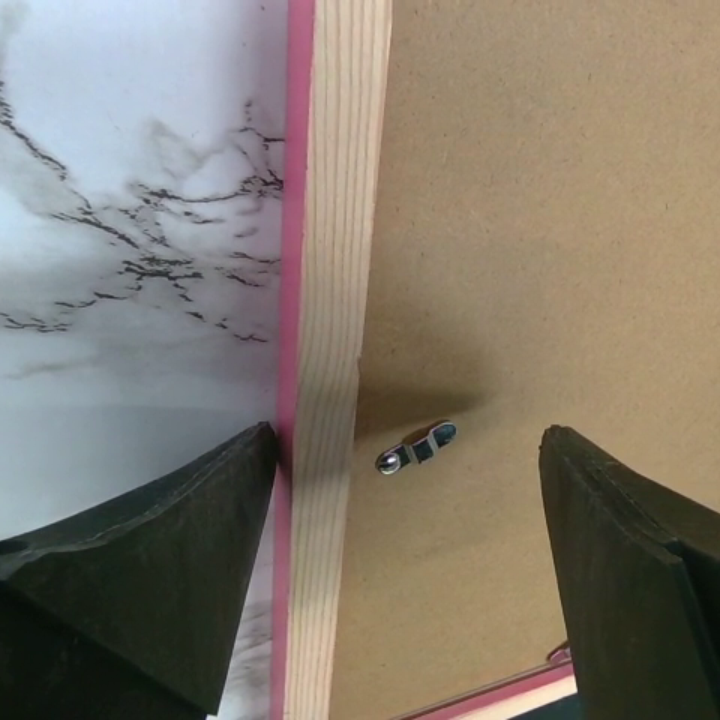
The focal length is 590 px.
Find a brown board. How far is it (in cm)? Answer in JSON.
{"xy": [644, 243], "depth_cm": 17.1}
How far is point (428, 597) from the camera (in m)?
0.203
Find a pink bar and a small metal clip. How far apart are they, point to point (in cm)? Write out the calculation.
Pink bar: pixel (293, 300), depth ≈ 13.0 cm
Small metal clip: pixel (420, 446), depth ≈ 16.9 cm
Offset in the image plane ≈ 4.6 cm
Depth offset = 16.9 − 13.0 = 3.9 cm
Straight-line distance = √(offset in the image plane² + depth offset²) = √(4.6² + 3.9²) = 6.0 cm
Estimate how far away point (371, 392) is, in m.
0.156
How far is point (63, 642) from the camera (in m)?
0.064
